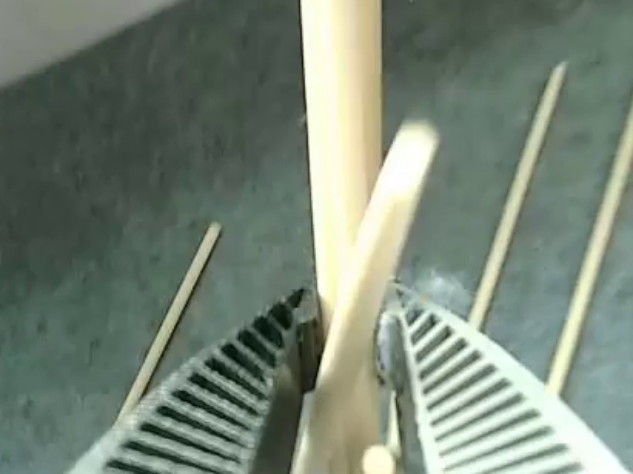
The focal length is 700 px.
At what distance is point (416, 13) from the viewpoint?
39.3 cm

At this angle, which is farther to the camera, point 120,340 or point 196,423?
point 120,340

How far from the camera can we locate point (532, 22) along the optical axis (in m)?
0.372

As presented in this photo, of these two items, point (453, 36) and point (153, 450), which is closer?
point (153, 450)

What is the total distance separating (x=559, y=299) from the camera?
1.051 ft

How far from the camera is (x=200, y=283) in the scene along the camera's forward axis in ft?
1.317

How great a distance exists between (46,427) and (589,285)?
0.296m

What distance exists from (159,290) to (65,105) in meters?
0.154

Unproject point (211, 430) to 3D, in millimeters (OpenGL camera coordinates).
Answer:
(-14, -26, -97)

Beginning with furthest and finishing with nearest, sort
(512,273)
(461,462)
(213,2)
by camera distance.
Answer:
(213,2)
(512,273)
(461,462)

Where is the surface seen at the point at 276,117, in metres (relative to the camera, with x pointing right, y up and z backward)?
(-0.024, 0.073, -0.425)

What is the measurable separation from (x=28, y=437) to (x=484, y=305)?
0.259m

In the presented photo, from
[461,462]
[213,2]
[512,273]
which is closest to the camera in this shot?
[461,462]

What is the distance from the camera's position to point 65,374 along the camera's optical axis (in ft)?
1.342

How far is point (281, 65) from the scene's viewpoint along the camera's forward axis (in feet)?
1.432

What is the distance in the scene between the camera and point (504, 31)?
375 mm

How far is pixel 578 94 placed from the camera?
1.153 ft

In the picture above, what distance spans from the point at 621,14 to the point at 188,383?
0.341 metres

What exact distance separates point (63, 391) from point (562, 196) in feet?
0.947

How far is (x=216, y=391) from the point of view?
10.6cm

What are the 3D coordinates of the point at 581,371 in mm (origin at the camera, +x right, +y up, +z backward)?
(117, -59, -308)

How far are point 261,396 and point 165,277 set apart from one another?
0.315 metres

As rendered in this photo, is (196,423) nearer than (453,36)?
Yes
